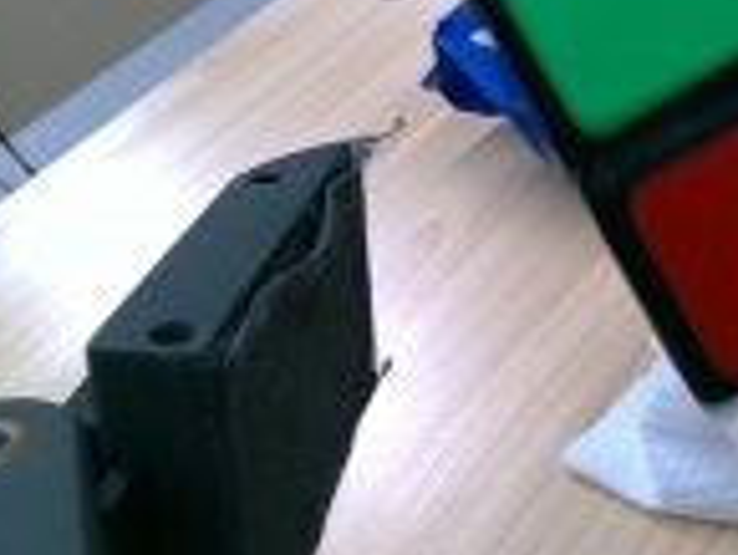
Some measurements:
quick q: the spot at (307, 190) farther from cam than the spot at (699, 109)?
Answer: yes
quick q: the spot at (282, 124) farther from cam than the spot at (710, 17)?
Answer: yes
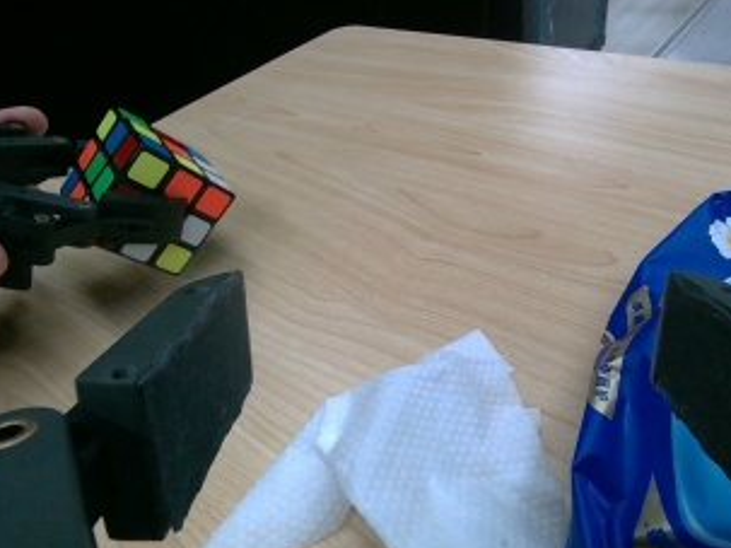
quick q: the spot at (396, 206) farther from cam than the spot at (273, 153)?
Answer: no
quick q: the spot at (100, 404) farther from cam than the spot at (541, 348)?
Answer: no
